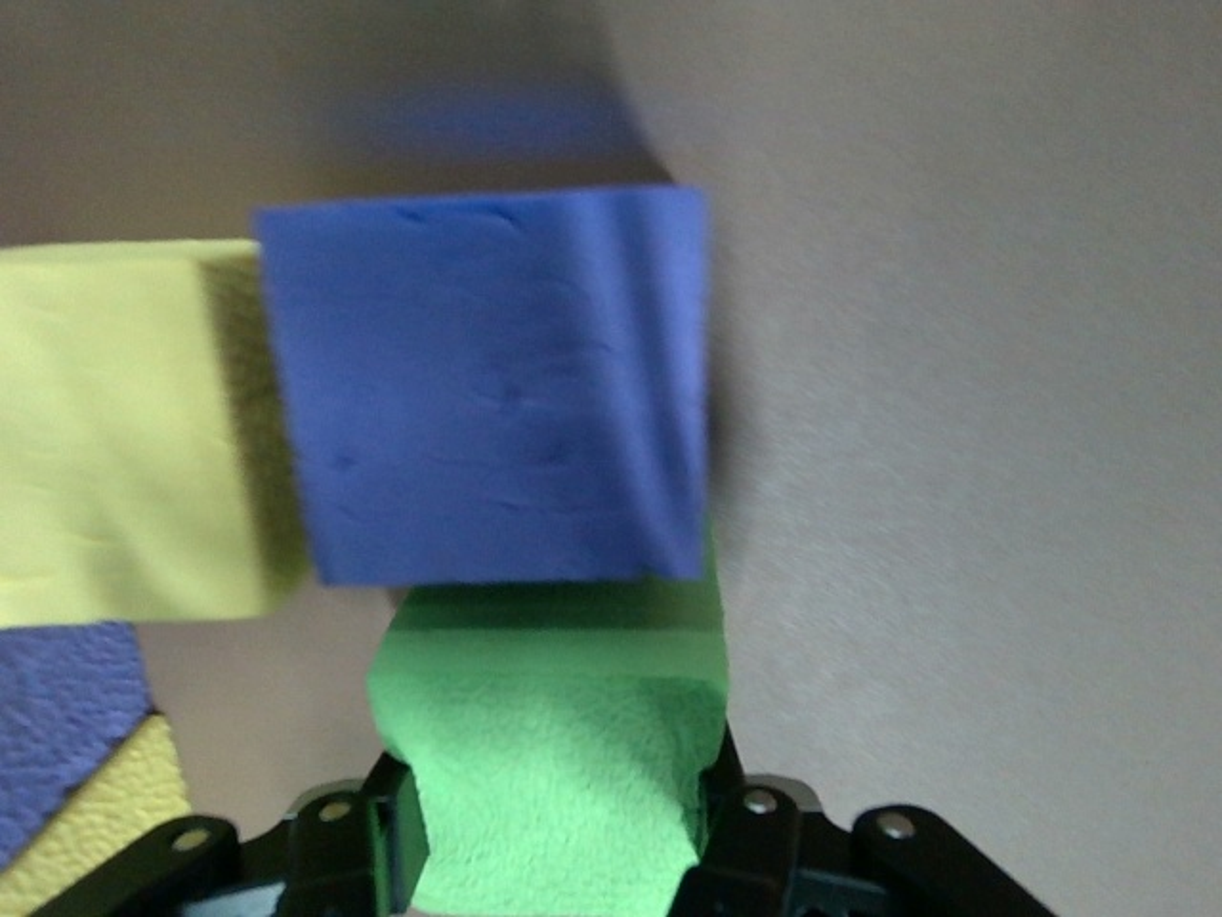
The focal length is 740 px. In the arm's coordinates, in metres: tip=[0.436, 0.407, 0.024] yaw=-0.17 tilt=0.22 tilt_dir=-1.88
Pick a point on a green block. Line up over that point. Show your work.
Green block: at (554, 755)
Where the gripper would land: (567, 730)
Gap right in the picture ≈ 0.002 m
Gap up in the picture ≈ 0.023 m (as if seen from straight overhead; perspective puts the point's pixel below the landing spot)
Picture right, in the arm's axes = (cos(yaw), sin(yaw)) = (cos(-0.17), sin(-0.17)) = (0.986, -0.169)
Picture up, in the arm's axes = (-sin(yaw), cos(yaw)) = (0.169, 0.986)
Move = gap right × picture right + gap up × picture up = 0.002 × (0.986, -0.169) + 0.023 × (0.169, 0.986) = (0.006, 0.022) m
New position = tip + move = (0.436, 0.407) + (0.006, 0.022) = (0.442, 0.429) m
Length of the move = √(0.006² + 0.022²) = 0.023 m
Lined up before moving (within 0.02 m)? 0.023 ≥ 0.02, so no
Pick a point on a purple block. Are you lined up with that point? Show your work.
Purple block: at (487, 394)
Where the gripper would land: (567, 730)
Gap right in the picture ≈ -0.005 m
Gap up in the picture ≈ 0.084 m
Picture right, in the arm's axes = (cos(yaw), sin(yaw)) = (cos(-0.17), sin(-0.17)) = (0.986, -0.169)
Picture up, in the arm's axes = (-sin(yaw), cos(yaw)) = (0.169, 0.986)
Move = gap right × picture right + gap up × picture up = -0.005 × (0.986, -0.169) + 0.084 × (0.169, 0.986) = (0.009, 0.084) m
New position = tip + move = (0.436, 0.407) + (0.009, 0.084) = (0.445, 0.491) m
Length of the move = √(0.009² + 0.084²) = 0.084 m
Lined up (within 0.02 m)? 0.084 ≥ 0.02, so no
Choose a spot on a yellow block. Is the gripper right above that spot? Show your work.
Yellow block: at (115, 440)
Where the gripper would land: (567, 730)
Gap right in the picture ≈ -0.062 m
Gap up in the picture ≈ 0.078 m
Picture right, in the arm's axes = (cos(yaw), sin(yaw)) = (cos(-0.17), sin(-0.17)) = (0.986, -0.169)
Picture up, in the arm's axes = (-sin(yaw), cos(yaw)) = (0.169, 0.986)
Move = gap right × picture right + gap up × picture up = -0.062 × (0.986, -0.169) + 0.078 × (0.169, 0.986) = (-0.048, 0.087) m
New position = tip + move = (0.436, 0.407) + (-0.048, 0.087) = (0.388, 0.494) m
Length of the move = √((-0.048)² + 0.087²) = 0.099 m
Lined up (within 0.02 m)? 0.099 ≥ 0.02, so no
